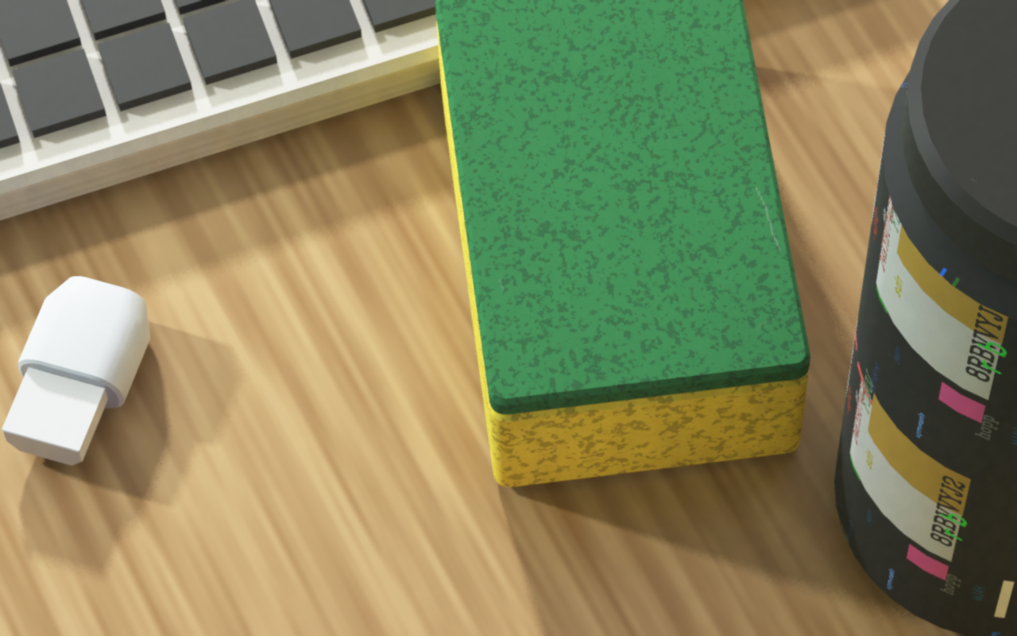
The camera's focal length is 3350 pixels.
### distance from camera to the plug at x=76, y=367, in millimeters? No need to be exact. Tell me briefly.
Maybe 680 millimeters.

### Please tell me the depth of the spot at pixel x=109, y=446 as seen from the camera. (Unit: millimeters) No need to be exact. Tell me briefly.
Around 687 millimeters.

### What depth does the camera see the sponge at x=620, y=235 at, in millimeters? No need to be exact. Tell me briefly.
The sponge at x=620, y=235 sits about 662 millimeters away.

### If you measured from the camera, would the spot at pixel x=357, y=36 or the spot at pixel x=964, y=441 be closer? Tell me briefly.
The spot at pixel x=964, y=441 is closest.

### what is distance of the spot at pixel x=175, y=606 to the camera
(Unit: millimeters) No need to be exact. Tell me briefly.
It's 670 millimeters away.

### From the camera, how far is the spot at pixel x=349, y=612, in millimeters? No need to be exact. Tell me briefly.
Close to 669 millimeters.

